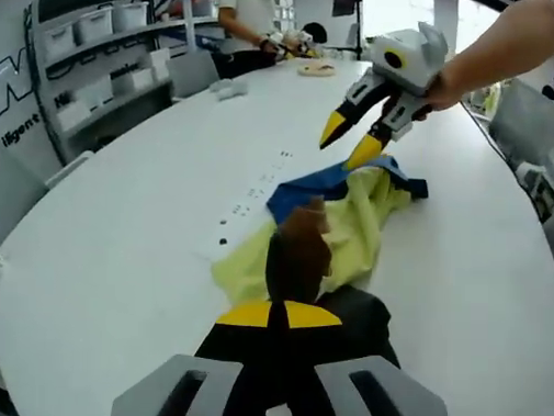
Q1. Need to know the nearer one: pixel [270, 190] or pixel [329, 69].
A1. pixel [270, 190]

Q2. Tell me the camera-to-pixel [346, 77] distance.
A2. around 0.994m

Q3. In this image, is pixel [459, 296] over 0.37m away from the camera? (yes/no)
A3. no

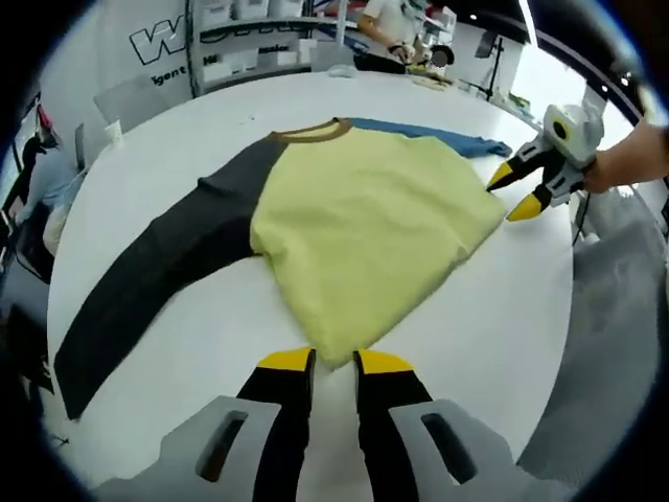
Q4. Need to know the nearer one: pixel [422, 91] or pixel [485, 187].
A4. pixel [485, 187]

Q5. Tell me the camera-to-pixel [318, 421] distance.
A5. around 0.100m

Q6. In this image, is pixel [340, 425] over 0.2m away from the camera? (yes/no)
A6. no

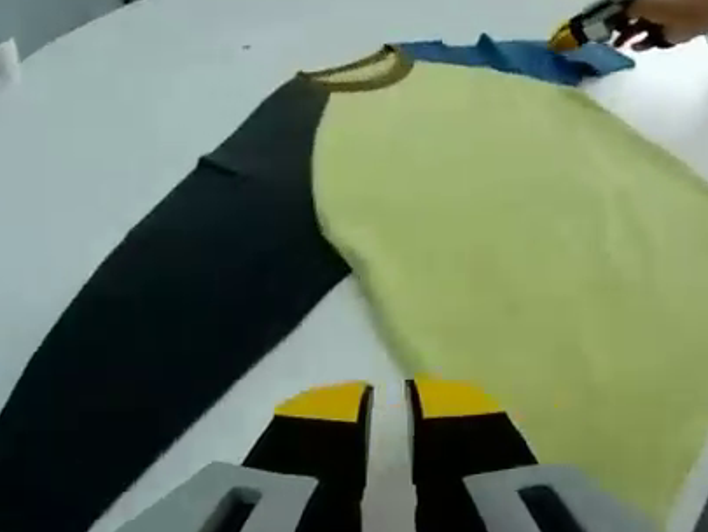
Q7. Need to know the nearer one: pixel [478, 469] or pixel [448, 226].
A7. pixel [478, 469]

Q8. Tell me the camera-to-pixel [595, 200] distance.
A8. around 0.239m

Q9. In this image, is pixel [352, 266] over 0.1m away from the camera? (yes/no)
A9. yes

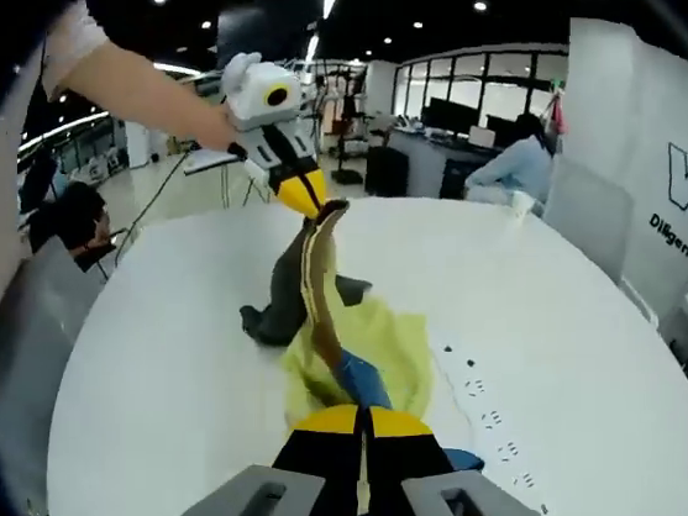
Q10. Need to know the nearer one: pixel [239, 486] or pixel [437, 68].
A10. pixel [239, 486]

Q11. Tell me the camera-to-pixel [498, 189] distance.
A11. around 1.559m

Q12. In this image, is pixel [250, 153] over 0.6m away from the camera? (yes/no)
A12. no

